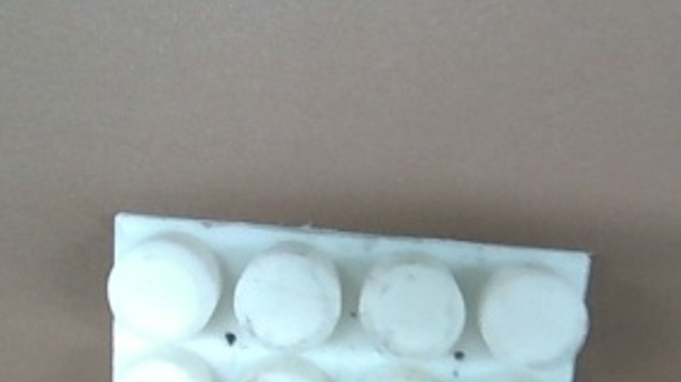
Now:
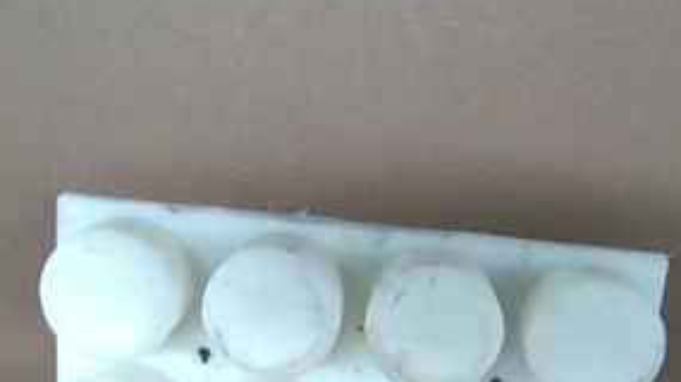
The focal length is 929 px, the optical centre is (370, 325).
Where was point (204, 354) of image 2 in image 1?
[230, 338]
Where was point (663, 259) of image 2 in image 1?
[585, 256]
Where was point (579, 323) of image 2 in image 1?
[522, 306]
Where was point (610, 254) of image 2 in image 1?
[544, 253]
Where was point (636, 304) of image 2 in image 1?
[565, 291]
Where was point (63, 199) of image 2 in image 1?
[119, 218]
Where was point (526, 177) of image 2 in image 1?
[480, 195]
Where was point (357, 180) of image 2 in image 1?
[349, 199]
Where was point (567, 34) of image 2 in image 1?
[508, 86]
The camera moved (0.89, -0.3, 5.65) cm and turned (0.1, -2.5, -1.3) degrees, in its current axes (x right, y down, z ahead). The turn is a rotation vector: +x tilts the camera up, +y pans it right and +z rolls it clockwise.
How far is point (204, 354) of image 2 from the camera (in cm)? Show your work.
Same point in image 1: (230, 338)
Lens distortion: small
With the camera's turn undone = (230, 338) rotated by (-0.1, 2.5, 1.3) degrees = (271, 337)
Disparity in x = 271 - 204 = 67 px
Pixels from centre = 271 - 370 = -99 px
Depth = (focal length * move right - pixels from centre * move ahead) / disparity = (929 * 0.89 - (-99) * 5.65) / 67 = (826.81 - (-559.35)) / 67 = 1386.16 / 67 = 20.7 cm
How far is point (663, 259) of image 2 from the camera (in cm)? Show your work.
Same point in image 1: (585, 256)
Lens distortion: small
With the camera's turn undone = (585, 256) rotated by (-0.1, 2.5, 1.3) degrees = (630, 262)
Disparity in x = 630 - 663 = -33 px
Pixels from centre = 630 - 370 = 260 px
Depth = (focal length * move right - pixels from centre * move ahead) / disparity = (929 * 0.89 - 260 * 5.65) / (-33) = (826.81 - 1469) / (-33) = -642.19 / (-33) = 19.5 cm
